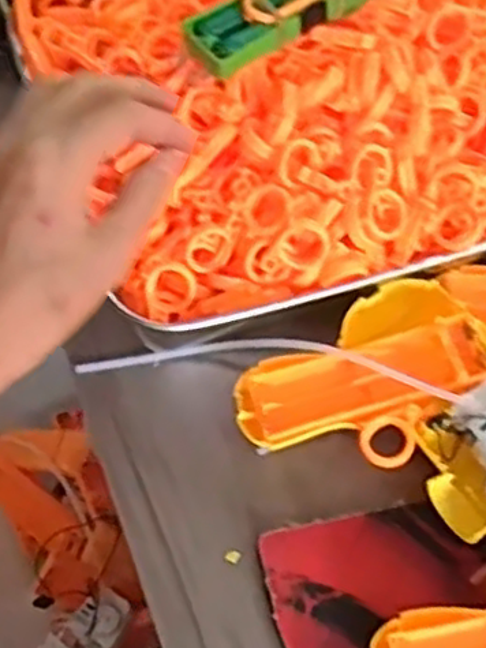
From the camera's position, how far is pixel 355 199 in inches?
16.23

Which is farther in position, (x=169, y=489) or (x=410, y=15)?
(x=410, y=15)

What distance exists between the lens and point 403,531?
413 mm

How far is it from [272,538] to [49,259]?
171mm

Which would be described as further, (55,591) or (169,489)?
(55,591)

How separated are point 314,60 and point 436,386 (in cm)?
17.1

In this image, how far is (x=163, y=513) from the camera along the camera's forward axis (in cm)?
40.6

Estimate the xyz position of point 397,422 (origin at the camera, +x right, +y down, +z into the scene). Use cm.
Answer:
(7.2, 4.6, 41.1)

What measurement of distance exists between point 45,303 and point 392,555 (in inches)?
8.03

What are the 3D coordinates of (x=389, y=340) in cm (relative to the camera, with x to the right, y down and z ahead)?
(7.1, 0.8, 43.1)

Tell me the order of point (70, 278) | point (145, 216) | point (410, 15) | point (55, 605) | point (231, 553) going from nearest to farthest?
point (70, 278) < point (145, 216) < point (231, 553) < point (410, 15) < point (55, 605)

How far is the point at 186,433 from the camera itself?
1.417ft

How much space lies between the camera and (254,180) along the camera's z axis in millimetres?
416

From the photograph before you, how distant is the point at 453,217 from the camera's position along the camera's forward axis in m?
0.438

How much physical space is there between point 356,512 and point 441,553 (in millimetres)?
43

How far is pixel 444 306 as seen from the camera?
1.434ft

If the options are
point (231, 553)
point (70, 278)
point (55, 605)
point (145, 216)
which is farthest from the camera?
point (55, 605)

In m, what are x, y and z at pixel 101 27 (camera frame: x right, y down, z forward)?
(-0.074, -0.155, 0.454)

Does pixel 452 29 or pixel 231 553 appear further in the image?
pixel 452 29

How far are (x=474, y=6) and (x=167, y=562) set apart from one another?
13.04 inches

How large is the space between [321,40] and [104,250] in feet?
0.576

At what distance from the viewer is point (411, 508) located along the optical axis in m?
0.414

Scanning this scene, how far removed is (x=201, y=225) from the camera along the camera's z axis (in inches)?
16.36
